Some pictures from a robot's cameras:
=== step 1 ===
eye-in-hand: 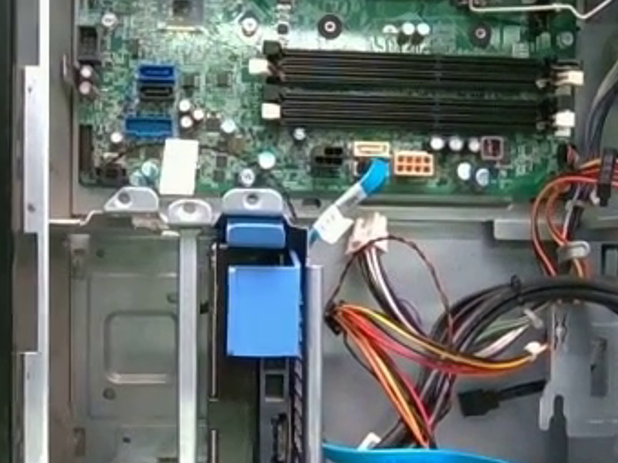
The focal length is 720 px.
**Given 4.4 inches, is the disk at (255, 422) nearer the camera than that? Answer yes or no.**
no

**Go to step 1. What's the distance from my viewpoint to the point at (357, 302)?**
Around 14.2 inches.

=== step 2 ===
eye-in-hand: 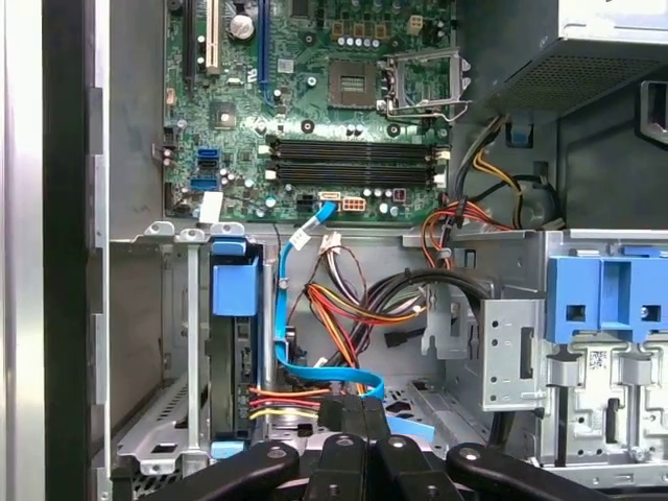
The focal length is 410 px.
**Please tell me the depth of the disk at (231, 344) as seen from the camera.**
It's about 8.6 inches away.

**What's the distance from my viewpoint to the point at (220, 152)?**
Roughly 13.6 inches from the viewpoint.

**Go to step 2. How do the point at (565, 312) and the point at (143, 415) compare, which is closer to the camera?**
Going with the point at (565, 312).

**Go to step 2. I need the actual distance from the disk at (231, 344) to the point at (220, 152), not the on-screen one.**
I get 7.5 inches.

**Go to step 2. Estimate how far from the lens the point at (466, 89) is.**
Around 13.4 inches.

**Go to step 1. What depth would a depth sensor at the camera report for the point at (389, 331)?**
Roughly 11.9 inches.

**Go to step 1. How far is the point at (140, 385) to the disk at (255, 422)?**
Estimated: 6.2 inches.

